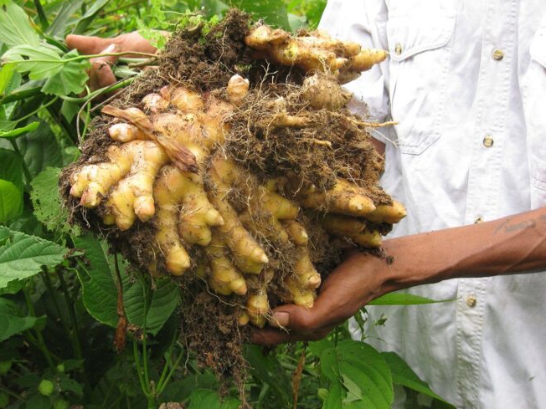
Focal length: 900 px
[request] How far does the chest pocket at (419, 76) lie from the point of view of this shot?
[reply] 1.035 metres.
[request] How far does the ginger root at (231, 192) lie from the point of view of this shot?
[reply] 0.795 metres.
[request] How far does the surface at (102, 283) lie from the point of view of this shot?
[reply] 0.872 metres.
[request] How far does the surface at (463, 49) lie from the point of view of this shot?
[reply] 1.013 metres.
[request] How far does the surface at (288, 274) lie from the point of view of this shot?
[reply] 0.839 metres.
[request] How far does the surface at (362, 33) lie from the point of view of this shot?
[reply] 1.106 metres.
